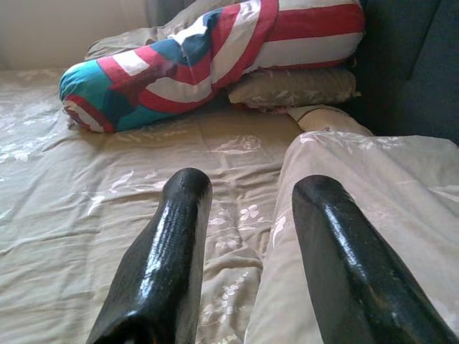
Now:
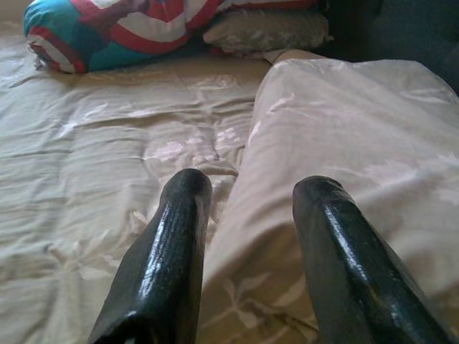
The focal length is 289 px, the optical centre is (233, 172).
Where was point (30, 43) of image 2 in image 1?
[64, 107]
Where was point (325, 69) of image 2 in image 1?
[353, 148]
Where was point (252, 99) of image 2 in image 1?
[277, 170]
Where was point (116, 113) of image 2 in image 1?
[141, 184]
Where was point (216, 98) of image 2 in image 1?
[240, 166]
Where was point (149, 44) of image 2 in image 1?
[175, 105]
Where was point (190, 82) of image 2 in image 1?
[214, 144]
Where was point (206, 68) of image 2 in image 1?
[231, 127]
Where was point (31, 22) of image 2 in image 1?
[66, 90]
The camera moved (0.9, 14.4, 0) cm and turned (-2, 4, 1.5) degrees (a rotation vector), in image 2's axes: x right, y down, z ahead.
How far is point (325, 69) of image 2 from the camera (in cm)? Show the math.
Match in image 1: (353, 148)
Lens distortion: small
Without the rotation = (353, 148) rotated by (2, -4, -1.5) degrees = (330, 136)
Parallax in y = 136 - 69 = 67 px
Pixels from centre = 136 - 172 = -36 px
Depth = (focal length * move down - pixels from centre * move ahead) / parallax = (289 * 14.4 - (-36) * 0) / 67 = (4161.6 - 0) / 67 = 4161.6 / 67 = 62.1 cm
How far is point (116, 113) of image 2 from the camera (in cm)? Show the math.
Match in image 1: (141, 184)
Lens distortion: small
Without the rotation = (141, 184) rotated by (2, -4, -1.5) degrees = (119, 177)
Parallax in y = 177 - 113 = 64 px
Pixels from centre = 177 - 172 = 5 px
Depth = (focal length * move down - pixels from centre * move ahead) / parallax = (289 * 14.4 - 5 * 0) / 64 = (4161.6 - 0) / 64 = 4161.6 / 64 = 65.0 cm
